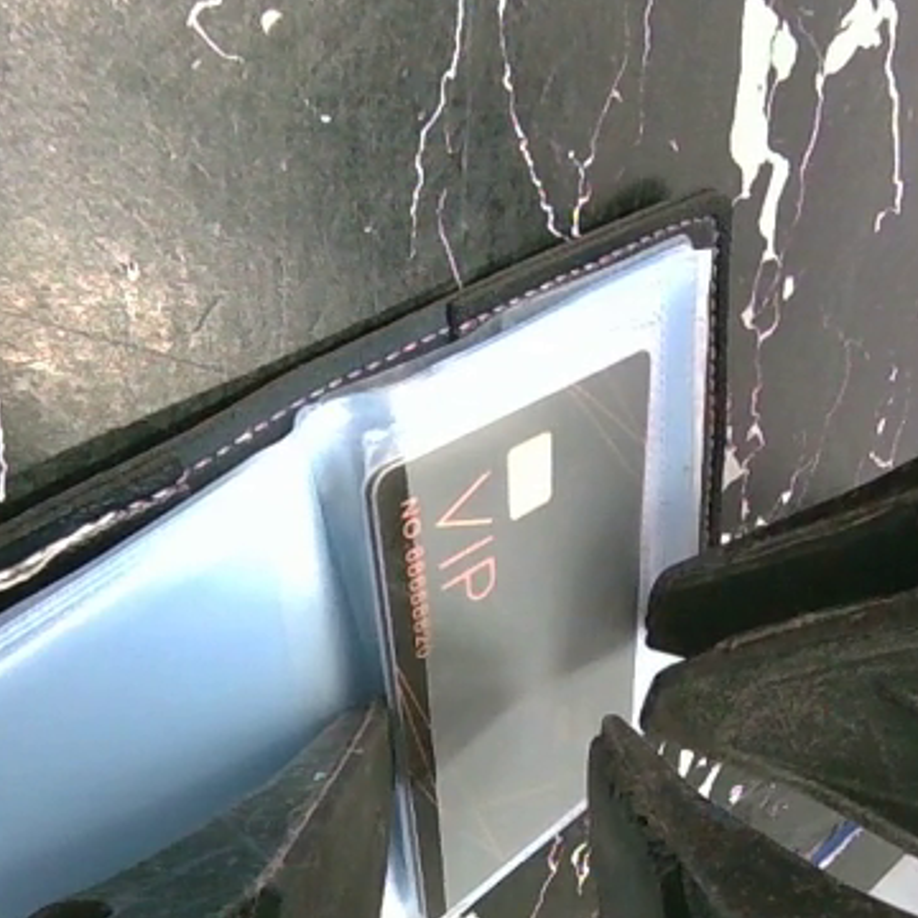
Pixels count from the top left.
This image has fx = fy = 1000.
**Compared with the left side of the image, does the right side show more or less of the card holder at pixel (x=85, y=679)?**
less

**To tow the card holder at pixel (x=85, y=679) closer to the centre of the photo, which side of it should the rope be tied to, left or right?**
right

